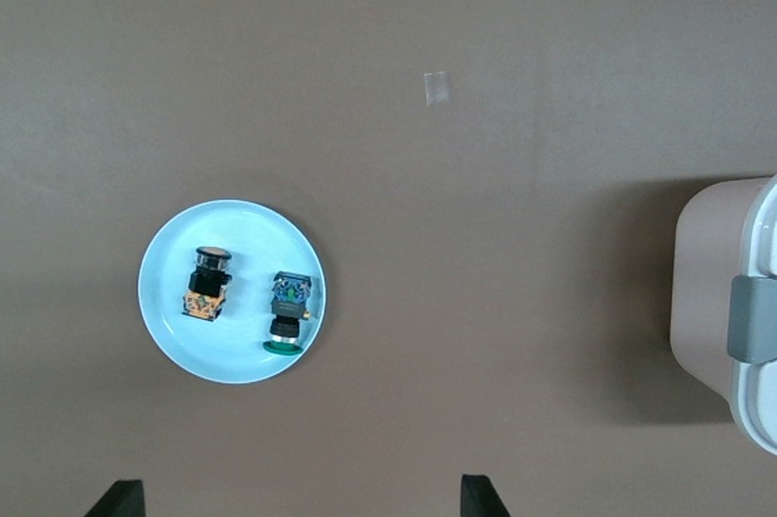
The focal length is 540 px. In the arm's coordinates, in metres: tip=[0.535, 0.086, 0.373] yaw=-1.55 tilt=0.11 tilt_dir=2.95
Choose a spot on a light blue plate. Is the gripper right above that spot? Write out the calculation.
Light blue plate: pixel (220, 349)
Where the gripper would land: (338, 274)
Gap right in the picture ≈ -0.124 m
Gap up in the picture ≈ -0.075 m
Picture right, in the arm's axes = (cos(yaw), sin(yaw)) = (cos(-1.55), sin(-1.55)) = (0.021, -1.000)
Picture up, in the arm's axes = (-sin(yaw), cos(yaw)) = (1.000, 0.021)
Move = gap right · picture right + gap up · picture up = -0.124 · (0.021, -1.000) + (-0.075) · (1.000, 0.021) = (-0.078, 0.122) m
Target = tip + move = (0.535, 0.086) + (-0.078, 0.122) = (0.457, 0.208) m
Length of the move = √((-0.078)² + 0.122²) = 0.145 m
Lined up (within 0.02 m)? 0.145 ≥ 0.02, so no
